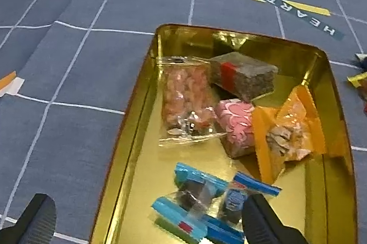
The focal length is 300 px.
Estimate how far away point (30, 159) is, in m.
0.260
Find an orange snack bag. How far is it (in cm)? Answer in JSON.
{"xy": [290, 130], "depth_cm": 22.4}
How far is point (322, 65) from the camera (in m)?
0.262
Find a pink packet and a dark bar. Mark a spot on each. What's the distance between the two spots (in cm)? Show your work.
Pink packet: at (236, 123), depth ≈ 24.3 cm
Dark bar: at (244, 77), depth ≈ 24.8 cm
Difference in the image plane ≈ 4.1 cm
Depth difference = 24.8 - 24.3 = 0.5 cm
Distance = sqrt(difference in the image plane^2 + depth difference^2) = sqrt(4.1^2 + 0.5^2) = 4.1 cm
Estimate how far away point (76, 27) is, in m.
0.373
